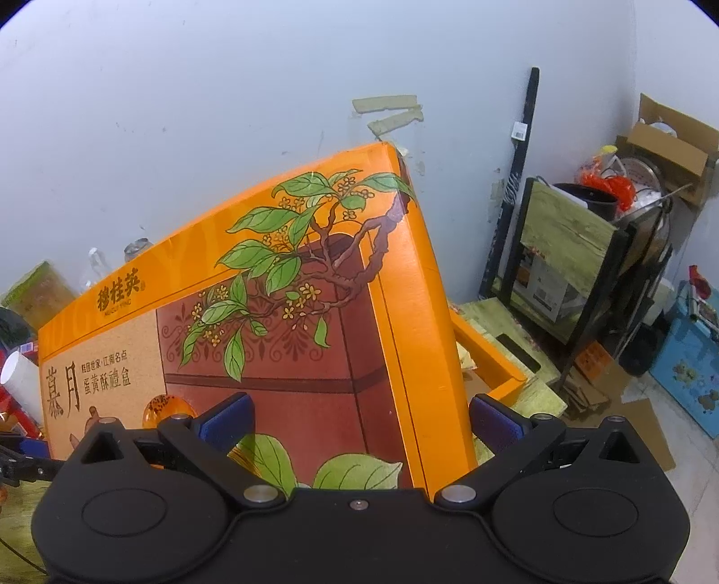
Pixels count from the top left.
The surface at 227,65 lies at roughly 43.2 cm from the camera.
The straight-line distance between the surface at 256,110 and the orange box tray located at 494,359 is 57.0 cm.
The camera is separated from the orange box tray located at 494,359 by 40.8 cm.
The distance from the surface at 227,65 to the surface at 396,241 is 56.8 cm.
